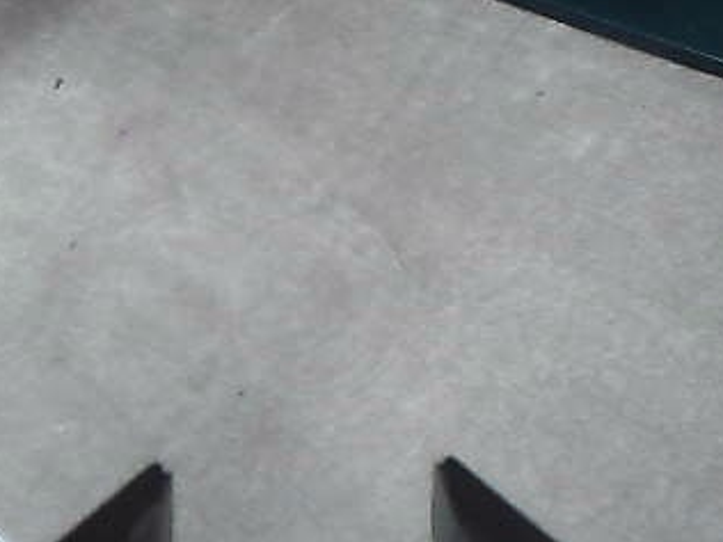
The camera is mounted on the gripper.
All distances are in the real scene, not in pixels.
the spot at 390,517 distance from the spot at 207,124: 6.5 inches
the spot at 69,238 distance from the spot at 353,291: 4.7 inches
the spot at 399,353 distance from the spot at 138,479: 8.7 inches
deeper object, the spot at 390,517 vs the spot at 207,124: the spot at 207,124
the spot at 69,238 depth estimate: 15.3 inches
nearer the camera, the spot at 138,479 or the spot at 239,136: the spot at 138,479
